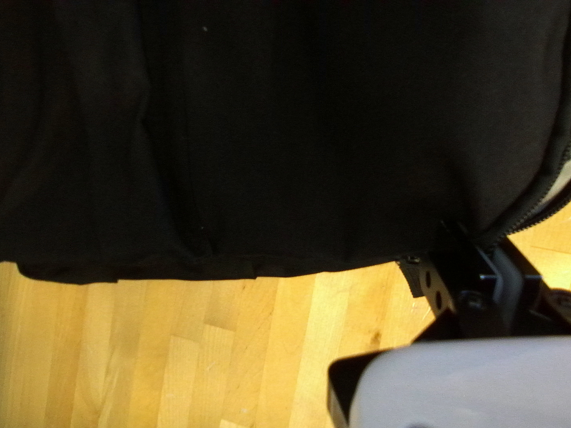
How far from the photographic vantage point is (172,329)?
1.155 feet

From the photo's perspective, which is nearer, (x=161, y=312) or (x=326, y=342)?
(x=326, y=342)

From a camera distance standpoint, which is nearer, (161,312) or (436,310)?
(436,310)

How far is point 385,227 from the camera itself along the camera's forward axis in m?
0.165

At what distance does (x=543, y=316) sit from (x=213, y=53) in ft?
0.537

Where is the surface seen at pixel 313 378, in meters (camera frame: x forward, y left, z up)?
(0.320, -0.022, -0.128)

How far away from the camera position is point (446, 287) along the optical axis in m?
0.126

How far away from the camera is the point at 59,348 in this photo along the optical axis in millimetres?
384

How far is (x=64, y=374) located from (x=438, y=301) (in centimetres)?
37.2

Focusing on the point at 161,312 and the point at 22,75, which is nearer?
the point at 22,75

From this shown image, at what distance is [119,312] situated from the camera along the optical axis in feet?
1.199

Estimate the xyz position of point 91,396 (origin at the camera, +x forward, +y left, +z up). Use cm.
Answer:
(37.8, 17.4, -16.4)

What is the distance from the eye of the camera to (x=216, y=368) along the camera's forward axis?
34.2 centimetres

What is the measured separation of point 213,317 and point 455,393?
0.290 metres

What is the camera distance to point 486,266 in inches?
4.79

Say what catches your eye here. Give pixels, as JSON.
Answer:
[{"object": "backpack", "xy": [306, 143]}]

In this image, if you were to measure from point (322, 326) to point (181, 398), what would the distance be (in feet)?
0.459

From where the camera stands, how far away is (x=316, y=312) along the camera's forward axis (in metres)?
0.317
